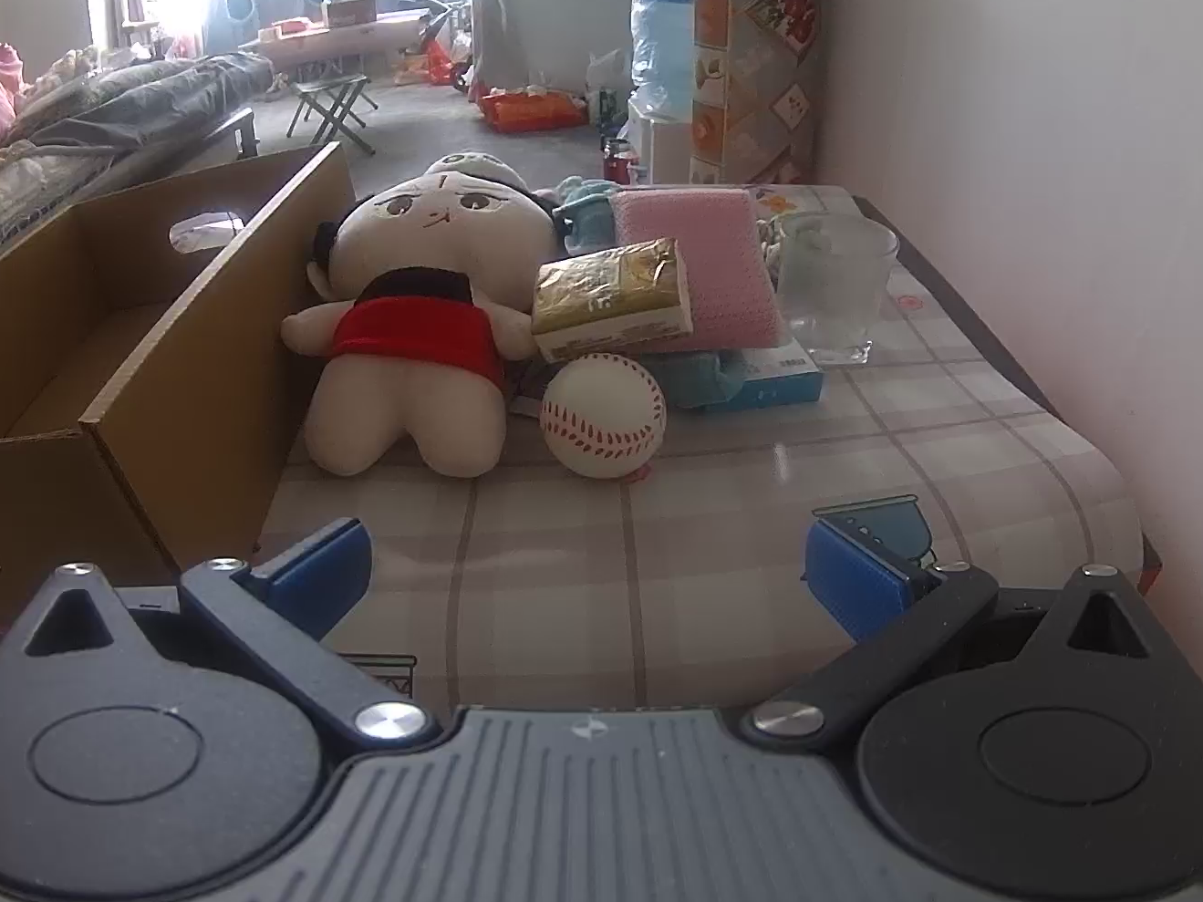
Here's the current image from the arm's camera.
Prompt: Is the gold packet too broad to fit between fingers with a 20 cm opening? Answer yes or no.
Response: No.

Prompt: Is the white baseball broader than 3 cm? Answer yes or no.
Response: Yes.

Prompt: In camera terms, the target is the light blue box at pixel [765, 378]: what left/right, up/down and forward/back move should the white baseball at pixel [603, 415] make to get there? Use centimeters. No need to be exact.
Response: right: 9, up: 1, forward: 6

